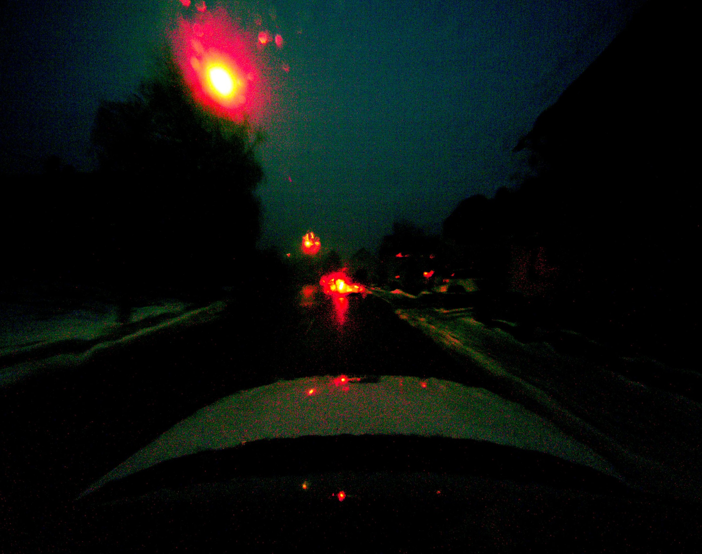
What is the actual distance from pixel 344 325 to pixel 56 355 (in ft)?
20.4

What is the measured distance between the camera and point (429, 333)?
6.76 metres

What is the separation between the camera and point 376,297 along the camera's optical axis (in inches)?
742

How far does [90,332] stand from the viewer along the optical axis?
6.53m

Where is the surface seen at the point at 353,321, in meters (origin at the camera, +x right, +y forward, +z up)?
(-0.09, 9.14, -1.57)

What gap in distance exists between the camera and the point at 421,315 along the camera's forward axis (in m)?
10.1

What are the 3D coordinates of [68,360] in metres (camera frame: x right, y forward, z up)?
(-5.03, 4.60, -1.47)

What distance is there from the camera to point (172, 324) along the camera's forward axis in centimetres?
779

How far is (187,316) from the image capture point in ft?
29.3

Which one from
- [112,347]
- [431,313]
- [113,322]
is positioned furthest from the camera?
[431,313]

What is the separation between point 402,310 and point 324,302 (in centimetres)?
520

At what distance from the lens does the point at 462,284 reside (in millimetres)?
12690

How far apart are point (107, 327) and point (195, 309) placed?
3.82m

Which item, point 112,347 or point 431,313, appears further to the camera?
point 431,313

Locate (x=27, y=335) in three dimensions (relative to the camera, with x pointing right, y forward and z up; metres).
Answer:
(-7.04, 5.62, -1.27)

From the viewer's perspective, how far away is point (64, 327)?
6.64 metres

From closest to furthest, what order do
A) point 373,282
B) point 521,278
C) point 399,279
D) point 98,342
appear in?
point 98,342, point 521,278, point 373,282, point 399,279

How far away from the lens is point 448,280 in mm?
12860

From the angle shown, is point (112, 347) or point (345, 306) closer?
point (112, 347)

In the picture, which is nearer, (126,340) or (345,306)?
(126,340)

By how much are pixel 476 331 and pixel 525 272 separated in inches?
271

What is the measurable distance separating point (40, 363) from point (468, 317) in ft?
33.6

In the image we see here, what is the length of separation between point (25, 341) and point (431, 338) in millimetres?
8578
